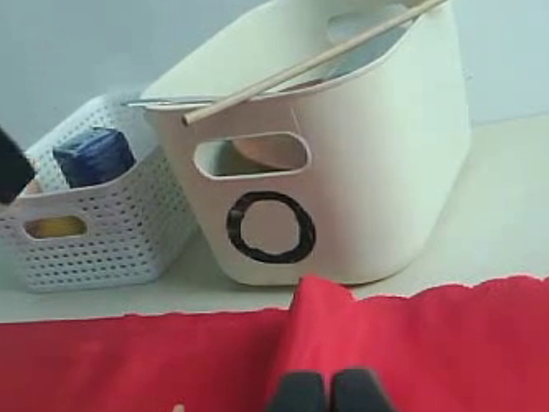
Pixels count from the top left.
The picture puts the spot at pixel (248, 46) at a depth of 64.4 cm.
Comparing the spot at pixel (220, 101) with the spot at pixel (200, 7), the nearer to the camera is the spot at pixel (220, 101).
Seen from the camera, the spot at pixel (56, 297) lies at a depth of 64.3 cm.
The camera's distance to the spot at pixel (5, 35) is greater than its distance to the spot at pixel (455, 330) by 35.7 cm.
